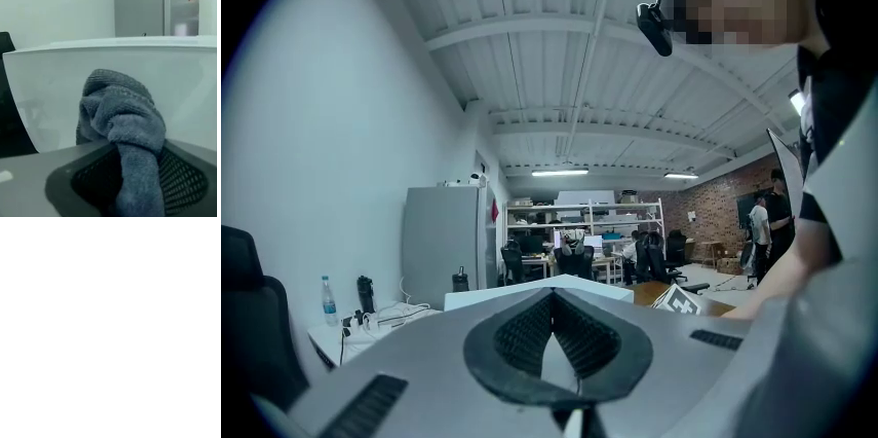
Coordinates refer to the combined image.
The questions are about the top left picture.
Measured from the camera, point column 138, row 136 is 0.089 m away.
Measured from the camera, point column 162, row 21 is 0.621 m away.
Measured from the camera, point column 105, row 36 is 1.089 m away.
